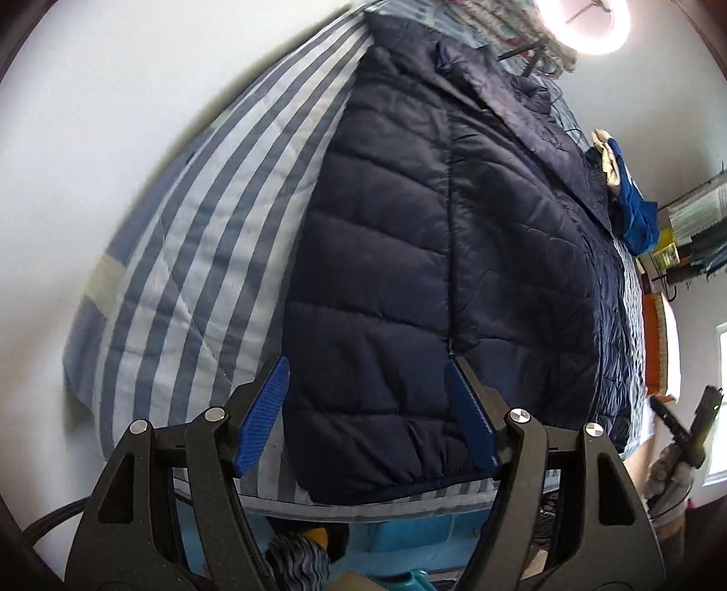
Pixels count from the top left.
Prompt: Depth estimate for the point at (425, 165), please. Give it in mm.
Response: 204 mm

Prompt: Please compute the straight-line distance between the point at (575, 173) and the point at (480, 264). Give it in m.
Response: 0.397 m

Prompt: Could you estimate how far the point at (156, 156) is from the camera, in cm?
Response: 14.0 cm

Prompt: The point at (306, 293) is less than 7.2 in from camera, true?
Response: yes

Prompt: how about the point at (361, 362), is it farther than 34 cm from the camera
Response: no

